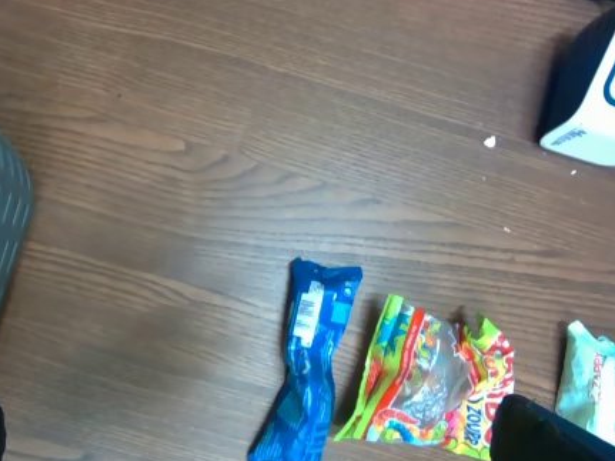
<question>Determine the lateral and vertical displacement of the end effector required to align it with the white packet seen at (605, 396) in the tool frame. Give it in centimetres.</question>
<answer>Shift 31.3 centimetres to the right and 20.8 centimetres down.</answer>
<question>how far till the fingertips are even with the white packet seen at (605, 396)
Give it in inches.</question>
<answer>It's 9.1 inches.</answer>
